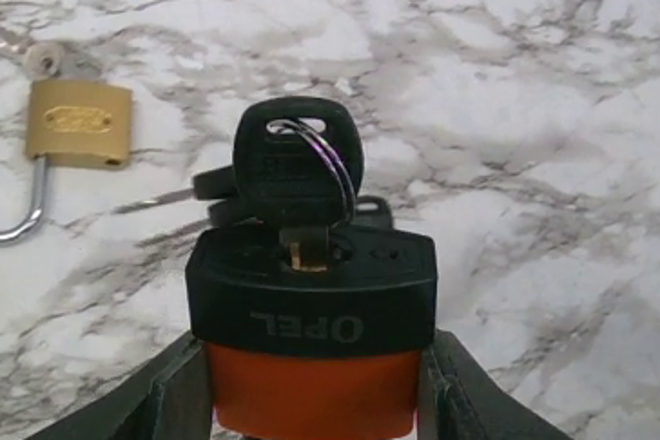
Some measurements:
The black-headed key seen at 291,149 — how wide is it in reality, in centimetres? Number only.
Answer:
2.1
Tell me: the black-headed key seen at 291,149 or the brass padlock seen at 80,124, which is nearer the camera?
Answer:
black-headed key
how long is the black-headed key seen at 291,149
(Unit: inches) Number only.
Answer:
1.2
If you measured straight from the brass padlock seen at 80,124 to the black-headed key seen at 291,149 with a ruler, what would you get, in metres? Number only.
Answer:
0.255
